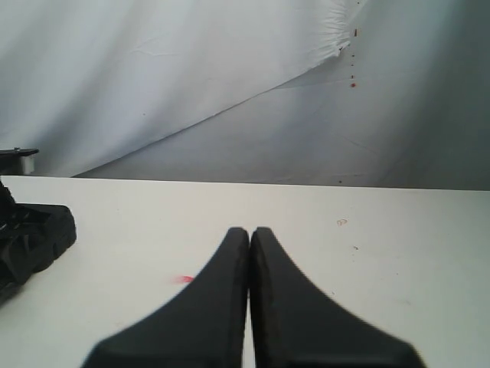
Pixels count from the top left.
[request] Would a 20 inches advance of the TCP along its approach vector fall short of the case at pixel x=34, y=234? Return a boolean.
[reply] false
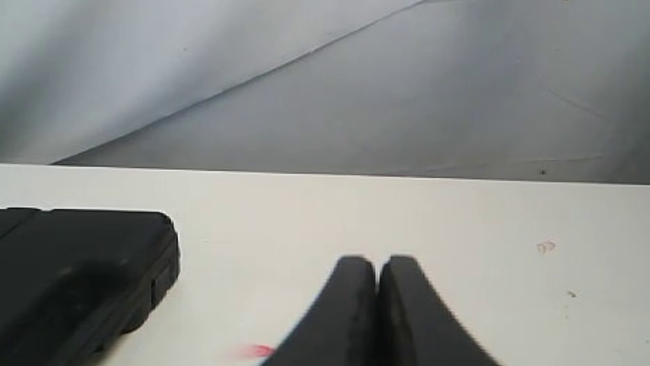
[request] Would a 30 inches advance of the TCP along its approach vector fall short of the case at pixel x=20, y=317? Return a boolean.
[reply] false
